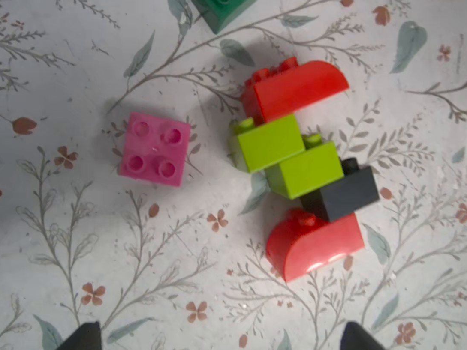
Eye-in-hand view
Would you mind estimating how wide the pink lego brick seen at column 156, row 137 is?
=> The pink lego brick seen at column 156, row 137: about 3.1 cm.
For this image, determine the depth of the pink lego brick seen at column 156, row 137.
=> 14.7 cm, roughly.
